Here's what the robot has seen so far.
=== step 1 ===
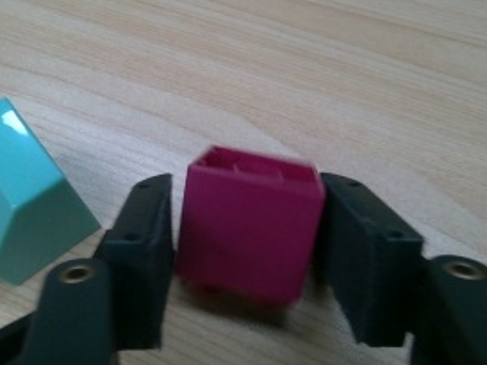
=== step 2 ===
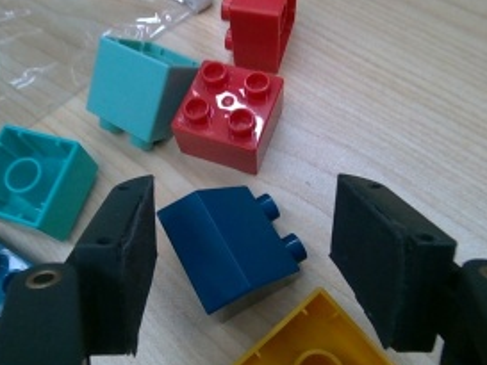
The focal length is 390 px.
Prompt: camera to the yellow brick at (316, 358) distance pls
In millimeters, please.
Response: 99 mm, roughly.

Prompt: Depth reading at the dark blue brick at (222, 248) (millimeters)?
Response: Estimated at 101 mm.

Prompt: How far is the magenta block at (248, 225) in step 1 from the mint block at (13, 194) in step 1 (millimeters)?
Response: roughly 53 mm

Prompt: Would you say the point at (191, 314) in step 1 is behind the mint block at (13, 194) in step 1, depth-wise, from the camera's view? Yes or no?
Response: Yes.

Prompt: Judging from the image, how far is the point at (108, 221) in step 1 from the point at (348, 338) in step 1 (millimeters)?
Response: Straight line: 75 mm.

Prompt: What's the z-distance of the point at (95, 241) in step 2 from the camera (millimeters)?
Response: I'd say 67 mm.

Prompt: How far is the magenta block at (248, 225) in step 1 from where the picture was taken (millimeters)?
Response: Around 82 mm.

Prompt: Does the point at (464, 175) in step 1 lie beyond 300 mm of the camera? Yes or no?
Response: No.

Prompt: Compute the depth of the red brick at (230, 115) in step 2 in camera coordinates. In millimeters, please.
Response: It's about 128 mm away.

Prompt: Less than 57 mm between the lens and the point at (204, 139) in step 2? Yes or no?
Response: No.

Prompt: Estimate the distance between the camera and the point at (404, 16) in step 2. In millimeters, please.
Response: Roughly 170 mm.

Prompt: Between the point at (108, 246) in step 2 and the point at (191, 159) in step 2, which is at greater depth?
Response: The point at (191, 159) in step 2 is further.

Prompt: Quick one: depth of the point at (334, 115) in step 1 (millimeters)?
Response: Maybe 136 mm.

